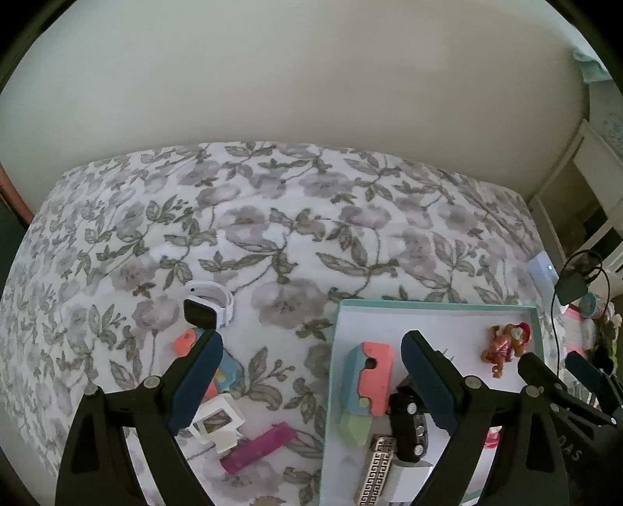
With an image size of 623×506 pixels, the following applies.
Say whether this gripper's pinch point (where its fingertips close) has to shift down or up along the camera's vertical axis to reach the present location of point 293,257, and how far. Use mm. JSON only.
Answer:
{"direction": "up", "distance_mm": 46}

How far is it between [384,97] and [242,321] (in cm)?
41.2

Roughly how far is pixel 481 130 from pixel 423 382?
496 millimetres

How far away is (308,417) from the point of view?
0.196 m

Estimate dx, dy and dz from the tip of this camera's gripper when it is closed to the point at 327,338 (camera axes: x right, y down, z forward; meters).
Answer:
(0.018, 0.037, 0.103)

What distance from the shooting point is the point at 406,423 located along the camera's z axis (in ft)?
0.548

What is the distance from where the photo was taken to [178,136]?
0.398 metres

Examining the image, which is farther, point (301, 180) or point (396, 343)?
point (301, 180)

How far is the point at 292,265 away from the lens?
268 mm

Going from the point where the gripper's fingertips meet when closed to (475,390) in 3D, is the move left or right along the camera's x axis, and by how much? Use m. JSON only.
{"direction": "right", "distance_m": 0.057}

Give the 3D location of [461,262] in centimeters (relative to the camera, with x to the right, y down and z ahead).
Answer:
(20.7, -0.6, 28.0)

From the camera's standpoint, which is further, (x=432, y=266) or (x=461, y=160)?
(x=461, y=160)

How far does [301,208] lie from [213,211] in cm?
12.1

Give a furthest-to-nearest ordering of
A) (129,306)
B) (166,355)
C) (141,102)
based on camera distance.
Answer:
1. (141,102)
2. (129,306)
3. (166,355)

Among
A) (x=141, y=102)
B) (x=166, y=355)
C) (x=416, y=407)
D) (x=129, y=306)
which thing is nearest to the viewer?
(x=416, y=407)

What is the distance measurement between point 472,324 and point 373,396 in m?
0.158

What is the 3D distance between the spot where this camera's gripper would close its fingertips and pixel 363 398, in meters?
0.110

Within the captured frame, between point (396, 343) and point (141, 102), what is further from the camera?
point (141, 102)

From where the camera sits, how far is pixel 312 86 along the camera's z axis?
1.057 ft

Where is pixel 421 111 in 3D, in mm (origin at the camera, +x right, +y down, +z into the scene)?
(201, -282, 332)

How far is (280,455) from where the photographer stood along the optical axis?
0.175 metres

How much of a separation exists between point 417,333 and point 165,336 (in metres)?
0.247

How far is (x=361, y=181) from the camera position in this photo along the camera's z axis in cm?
34.1

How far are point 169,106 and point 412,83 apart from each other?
45.9 centimetres

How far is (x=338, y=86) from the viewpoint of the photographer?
1.043ft

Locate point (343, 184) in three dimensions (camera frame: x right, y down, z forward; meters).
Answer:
(0.049, -0.122, 0.335)

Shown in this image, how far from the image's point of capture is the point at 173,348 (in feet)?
0.715
